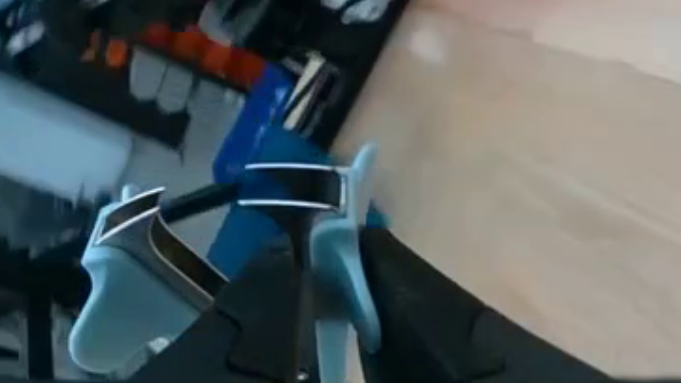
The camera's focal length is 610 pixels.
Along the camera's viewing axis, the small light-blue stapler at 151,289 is 0.107m out.
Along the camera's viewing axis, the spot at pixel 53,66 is 0.420m out.
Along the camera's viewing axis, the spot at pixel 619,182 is 0.343m out.
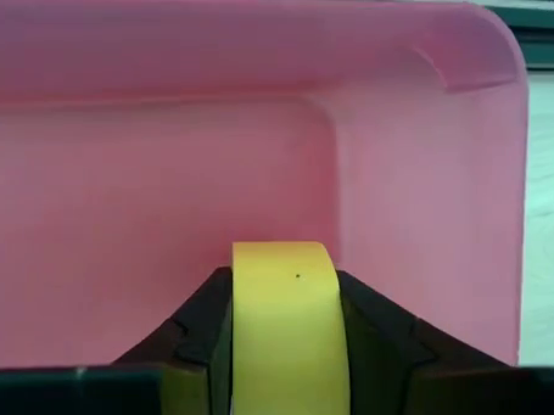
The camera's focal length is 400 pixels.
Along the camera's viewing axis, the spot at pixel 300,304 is 0.090m out.
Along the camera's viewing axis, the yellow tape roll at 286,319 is 0.088m out.
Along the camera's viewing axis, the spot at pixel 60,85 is 0.104m out.
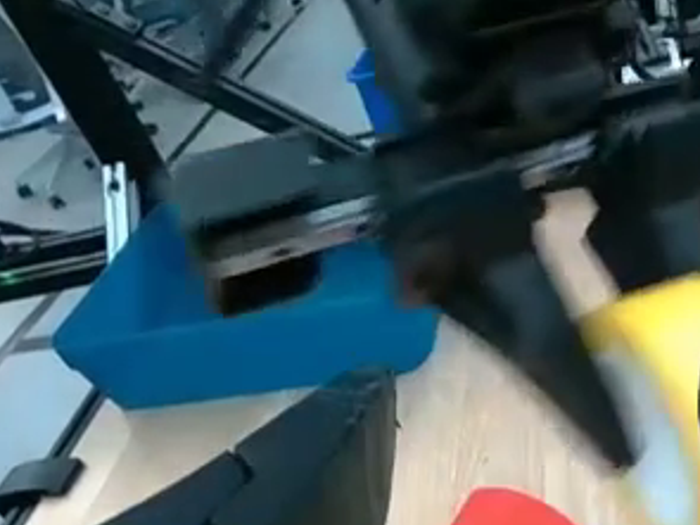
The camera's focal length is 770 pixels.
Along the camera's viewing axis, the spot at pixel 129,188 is 0.655m out.
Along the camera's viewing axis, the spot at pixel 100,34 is 0.588m out.
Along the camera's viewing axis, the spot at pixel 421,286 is 0.197m out.
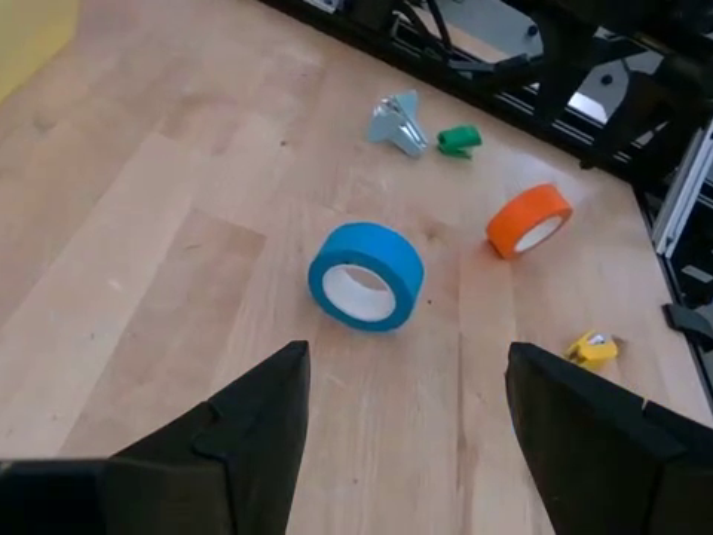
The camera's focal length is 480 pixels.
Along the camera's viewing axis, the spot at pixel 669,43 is 0.269m out.
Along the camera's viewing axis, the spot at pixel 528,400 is 0.092m out.
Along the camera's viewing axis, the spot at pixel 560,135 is 0.535m out.
